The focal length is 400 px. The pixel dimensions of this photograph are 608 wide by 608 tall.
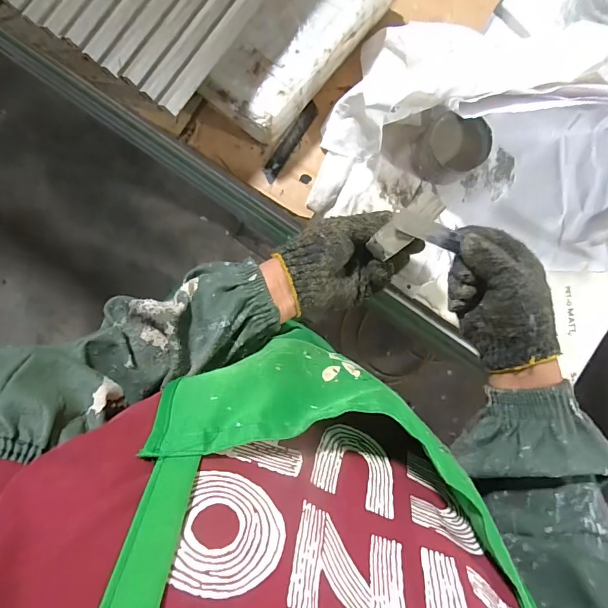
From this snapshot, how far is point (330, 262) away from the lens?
34.6cm

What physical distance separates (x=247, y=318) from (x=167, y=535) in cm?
19.3

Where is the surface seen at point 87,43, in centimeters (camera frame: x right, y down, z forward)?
(-17.1, -20.5, 31.1)

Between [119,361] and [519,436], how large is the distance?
0.32 m

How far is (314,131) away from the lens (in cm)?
42.4

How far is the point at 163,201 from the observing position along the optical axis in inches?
51.42

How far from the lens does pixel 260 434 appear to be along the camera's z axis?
191mm

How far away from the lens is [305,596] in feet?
0.49

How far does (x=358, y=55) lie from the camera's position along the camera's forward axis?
0.42m

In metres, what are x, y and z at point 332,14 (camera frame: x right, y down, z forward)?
(0.026, -0.269, 0.367)

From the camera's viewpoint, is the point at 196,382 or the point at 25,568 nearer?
the point at 25,568

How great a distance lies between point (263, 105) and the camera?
14.35 inches

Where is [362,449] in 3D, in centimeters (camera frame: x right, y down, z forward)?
(3.4, 8.4, 22.7)

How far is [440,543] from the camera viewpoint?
0.19m

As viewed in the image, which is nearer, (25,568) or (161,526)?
(25,568)

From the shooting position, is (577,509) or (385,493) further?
(577,509)

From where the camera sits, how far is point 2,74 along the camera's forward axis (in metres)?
1.22

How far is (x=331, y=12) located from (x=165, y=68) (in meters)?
0.17

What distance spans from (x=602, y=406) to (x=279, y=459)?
1546 mm

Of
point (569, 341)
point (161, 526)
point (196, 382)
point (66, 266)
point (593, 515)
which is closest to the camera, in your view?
point (161, 526)

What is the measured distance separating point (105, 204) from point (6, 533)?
142.9 centimetres

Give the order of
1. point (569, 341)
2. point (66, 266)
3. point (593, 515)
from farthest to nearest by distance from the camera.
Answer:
point (66, 266)
point (569, 341)
point (593, 515)

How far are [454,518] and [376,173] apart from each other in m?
0.34
